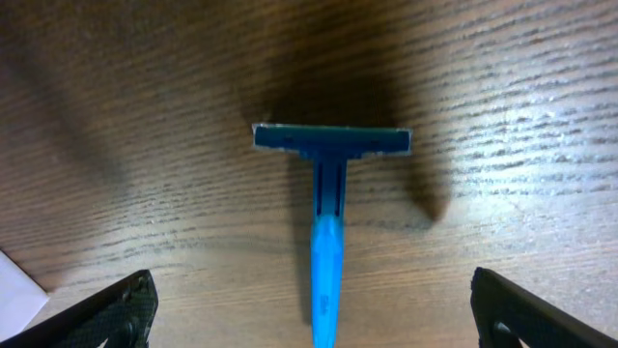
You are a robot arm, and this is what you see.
Input: in my own camera frame should I move up or down so I'm pointing straight at the blue razor seen at (329, 145)
Output: up
Input: From where this photo was taken, how far away is the blue razor seen at (329, 145)? Give it in metres. Roughly is fine. Number only.
Output: 0.08
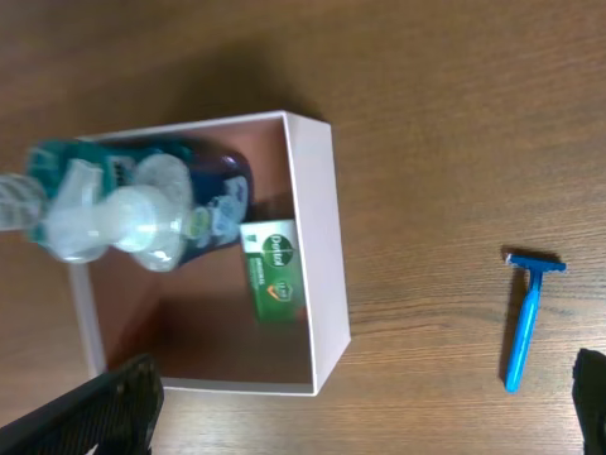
Input: From where this photo was taken, how far away is the blue razor seen at (539, 266)? Give it in metres. Roughly is fine. Number only.
Output: 0.31
